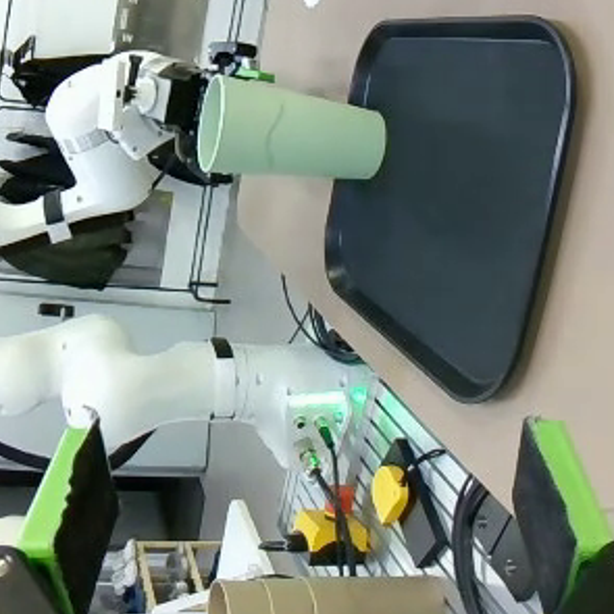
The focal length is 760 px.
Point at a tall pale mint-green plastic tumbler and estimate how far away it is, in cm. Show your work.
Position in the image: (265, 130)
Edges: (290, 174), (293, 93)
Apparent span = √((293 - 290)² + (174 - 93)²) = 81 px
Real span ≈ 7.1 cm
Distance = focal length · real span / apparent span = 760 · 7.1 / 81 = 66.6 cm
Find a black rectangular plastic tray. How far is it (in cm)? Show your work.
Position in the image: (438, 244)
Edges: (417, 363), (477, 18)
Apparent span = √((477 - 417)² + (363 - 18)²) = 350 px
Real span ≈ 26.5 cm
Distance = focal length · real span / apparent span = 760 · 26.5 / 350 = 57.5 cm
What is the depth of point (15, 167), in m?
3.91
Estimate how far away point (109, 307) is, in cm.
442.3
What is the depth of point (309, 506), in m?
1.03
